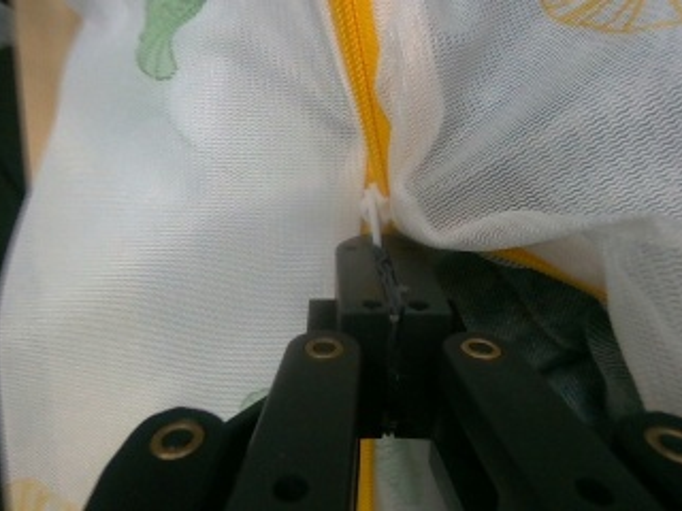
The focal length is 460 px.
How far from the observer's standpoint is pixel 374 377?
7.8 cm

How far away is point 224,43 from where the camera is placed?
0.133m

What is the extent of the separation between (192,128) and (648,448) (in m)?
0.127

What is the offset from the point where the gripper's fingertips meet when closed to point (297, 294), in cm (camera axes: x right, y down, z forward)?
(-1.7, 0.3, 0.2)

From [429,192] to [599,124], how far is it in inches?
1.36

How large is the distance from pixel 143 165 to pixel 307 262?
0.067 meters

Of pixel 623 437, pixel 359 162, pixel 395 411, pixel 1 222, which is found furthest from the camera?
pixel 1 222

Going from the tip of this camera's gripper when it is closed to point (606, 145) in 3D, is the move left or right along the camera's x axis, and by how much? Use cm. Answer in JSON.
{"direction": "right", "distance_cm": 4.4}

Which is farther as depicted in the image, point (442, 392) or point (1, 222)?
point (1, 222)

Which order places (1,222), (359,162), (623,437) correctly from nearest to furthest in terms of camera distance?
(623,437), (359,162), (1,222)

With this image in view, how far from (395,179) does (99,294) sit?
84 millimetres

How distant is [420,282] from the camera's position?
0.086 m

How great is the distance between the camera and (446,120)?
9.9cm

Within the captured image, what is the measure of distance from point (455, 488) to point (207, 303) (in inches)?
2.89

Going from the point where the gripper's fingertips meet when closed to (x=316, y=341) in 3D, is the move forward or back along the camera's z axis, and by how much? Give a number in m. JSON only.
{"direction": "back", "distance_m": 0.041}

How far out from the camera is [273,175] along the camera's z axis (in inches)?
4.80

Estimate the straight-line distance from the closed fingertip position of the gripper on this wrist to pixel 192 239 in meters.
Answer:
0.046

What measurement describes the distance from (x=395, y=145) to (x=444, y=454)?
6.4cm

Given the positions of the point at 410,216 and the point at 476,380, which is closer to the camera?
the point at 476,380

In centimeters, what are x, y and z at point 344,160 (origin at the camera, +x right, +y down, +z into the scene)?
(0.1, -2.4, 11.6)

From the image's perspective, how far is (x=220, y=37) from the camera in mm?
135

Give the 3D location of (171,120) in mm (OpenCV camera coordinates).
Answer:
(-52, -42, 141)

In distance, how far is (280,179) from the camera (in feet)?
0.398

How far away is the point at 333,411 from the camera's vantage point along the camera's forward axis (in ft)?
0.188

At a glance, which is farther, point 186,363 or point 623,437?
point 186,363

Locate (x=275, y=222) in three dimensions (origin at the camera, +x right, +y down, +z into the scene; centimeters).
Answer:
(-1.7, -0.8, 11.8)

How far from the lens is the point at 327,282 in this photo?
113 millimetres
